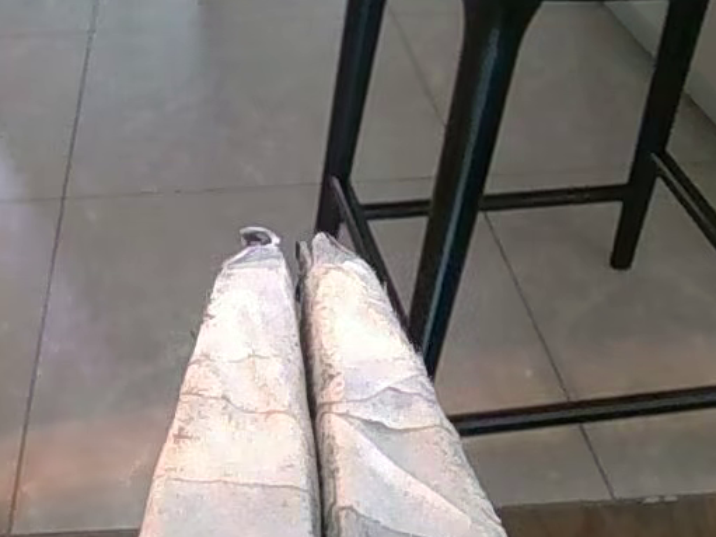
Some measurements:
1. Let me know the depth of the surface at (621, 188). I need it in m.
Approximately 1.175 m.
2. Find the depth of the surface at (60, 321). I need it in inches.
44.3 in, roughly.
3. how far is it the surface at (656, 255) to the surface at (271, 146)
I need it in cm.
My estimate is 59.5 cm.
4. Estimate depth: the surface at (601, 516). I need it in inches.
The camera is 37.3 in from the surface at (601, 516).
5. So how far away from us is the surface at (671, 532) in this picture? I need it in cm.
That's 93.8 cm.
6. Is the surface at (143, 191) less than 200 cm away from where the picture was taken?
Yes
